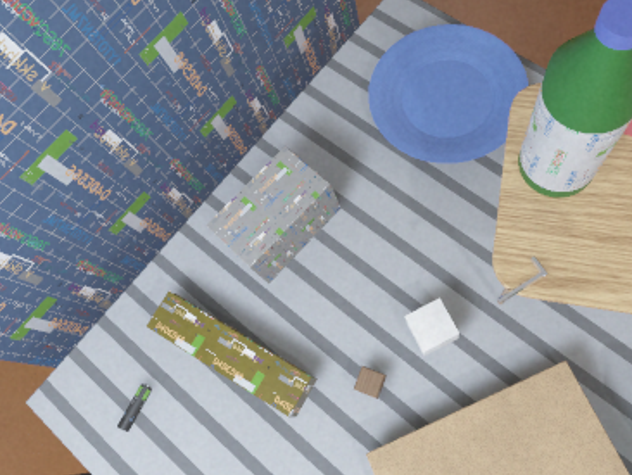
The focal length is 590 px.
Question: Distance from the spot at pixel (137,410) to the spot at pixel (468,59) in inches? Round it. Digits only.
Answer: 23

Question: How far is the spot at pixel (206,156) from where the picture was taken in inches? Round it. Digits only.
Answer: 34

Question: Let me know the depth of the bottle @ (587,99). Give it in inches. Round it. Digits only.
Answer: 15

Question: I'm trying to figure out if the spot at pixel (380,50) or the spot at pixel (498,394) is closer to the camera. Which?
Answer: spot at pixel (498,394)

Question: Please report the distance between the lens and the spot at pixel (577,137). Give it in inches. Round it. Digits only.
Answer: 16

